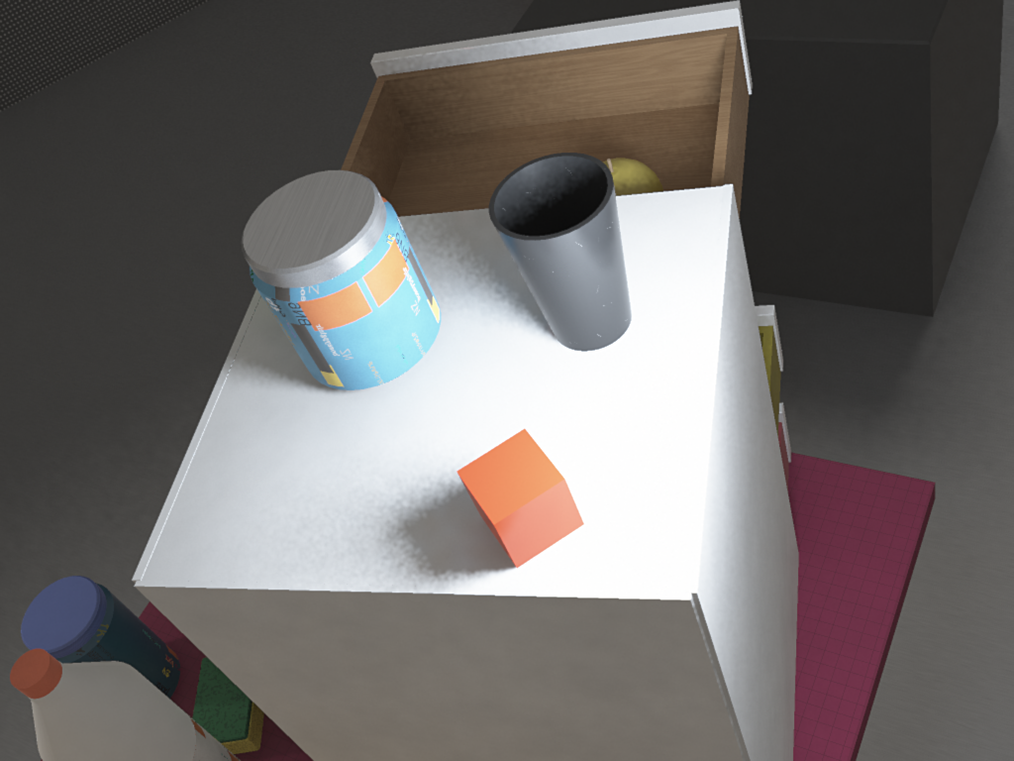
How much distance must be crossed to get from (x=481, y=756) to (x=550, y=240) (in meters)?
0.363

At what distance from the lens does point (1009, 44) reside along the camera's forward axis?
2640 mm

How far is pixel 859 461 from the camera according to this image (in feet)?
6.701

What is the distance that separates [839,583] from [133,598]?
1.704 meters

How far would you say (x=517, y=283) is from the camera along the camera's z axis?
706mm

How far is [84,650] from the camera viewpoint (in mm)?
1014

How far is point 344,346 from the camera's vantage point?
25.50 inches

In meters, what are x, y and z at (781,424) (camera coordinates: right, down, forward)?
(0.249, 0.040, 1.035)

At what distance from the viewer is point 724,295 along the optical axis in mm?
655

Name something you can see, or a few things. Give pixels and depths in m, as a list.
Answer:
- jar (342,279): 0.618 m

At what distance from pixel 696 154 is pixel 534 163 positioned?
0.285 meters

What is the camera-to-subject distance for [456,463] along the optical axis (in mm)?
627

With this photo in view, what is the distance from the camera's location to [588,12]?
2065 millimetres

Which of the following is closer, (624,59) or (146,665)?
(624,59)

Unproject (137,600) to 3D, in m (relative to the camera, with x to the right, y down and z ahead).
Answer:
(-0.748, 0.445, 2.309)

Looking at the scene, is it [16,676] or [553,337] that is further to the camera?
[16,676]

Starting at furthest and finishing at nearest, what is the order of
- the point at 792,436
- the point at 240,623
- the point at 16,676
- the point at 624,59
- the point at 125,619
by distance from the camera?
the point at 792,436, the point at 125,619, the point at 624,59, the point at 16,676, the point at 240,623

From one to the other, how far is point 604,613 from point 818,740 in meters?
0.444
